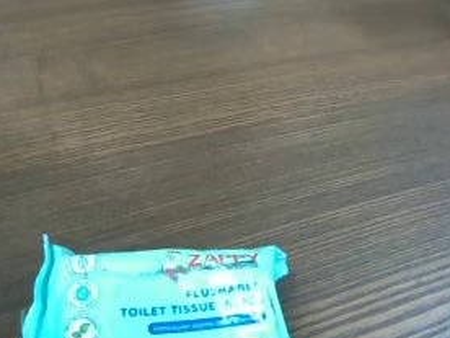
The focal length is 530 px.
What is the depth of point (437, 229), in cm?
31.4
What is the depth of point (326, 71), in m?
0.41
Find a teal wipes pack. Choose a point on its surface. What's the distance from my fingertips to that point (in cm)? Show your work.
Where the fingertips would meet: at (201, 296), depth ~ 9.5 cm
Teal wipes pack: at (157, 322), depth ~ 22.0 cm
Forward = object depth - fingertip depth = 22.0 - 9.5 = 12.5 cm
Right of the fingertips ~ -2.0 cm
Down from the fingertips ~ 5.5 cm
Straight-line distance = sqrt(forward**2 + right**2 + down**2) = sqrt(12.5**2 + (-2.0)**2 + 5.5**2) = 13.8 cm
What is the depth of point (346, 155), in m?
0.35
